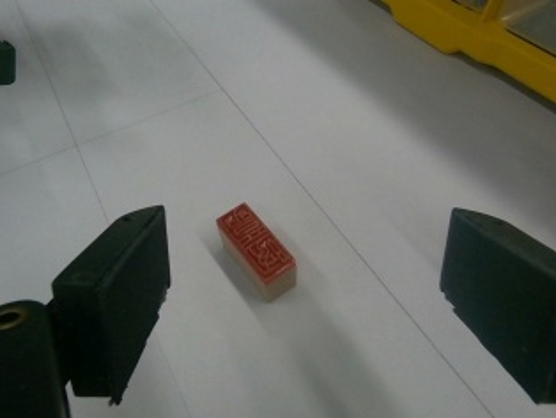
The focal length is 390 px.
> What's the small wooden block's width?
Approximately 1.6 centimeters.
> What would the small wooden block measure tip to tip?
Roughly 4.0 centimeters at its longest.
